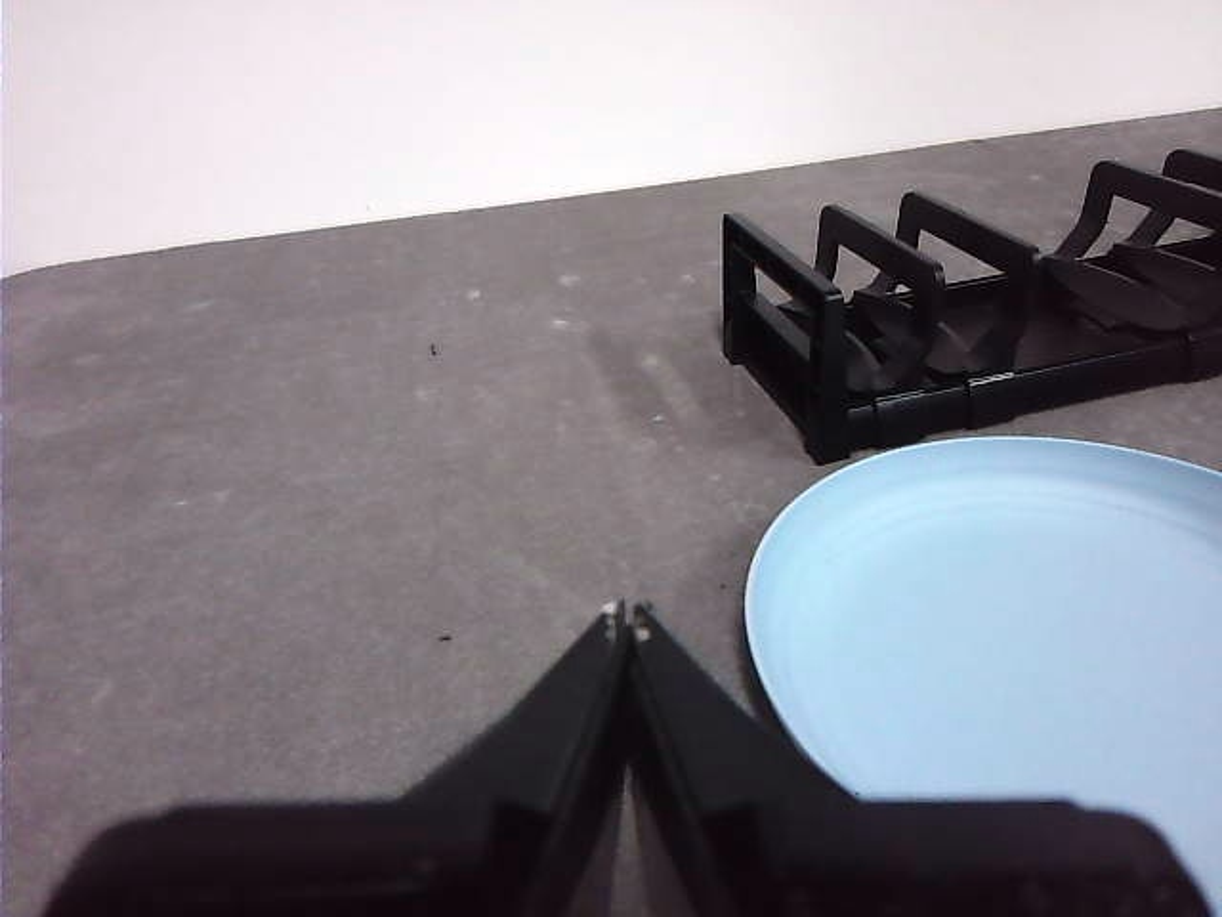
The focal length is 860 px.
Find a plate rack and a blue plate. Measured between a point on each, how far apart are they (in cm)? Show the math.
Plate rack: at (974, 316), depth ≈ 46.5 cm
Blue plate: at (1003, 640), depth ≈ 28.2 cm
Offset in the image plane ≈ 15.0 cm
Depth offset = 46.5 − 28.2 = 18.3 cm
Total distance = √(offset in the image plane² + depth offset²) = √(15.0² + 18.3²) = 23.7 cm
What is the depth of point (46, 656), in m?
0.313
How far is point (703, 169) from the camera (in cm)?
77.7
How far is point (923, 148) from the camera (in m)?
0.795
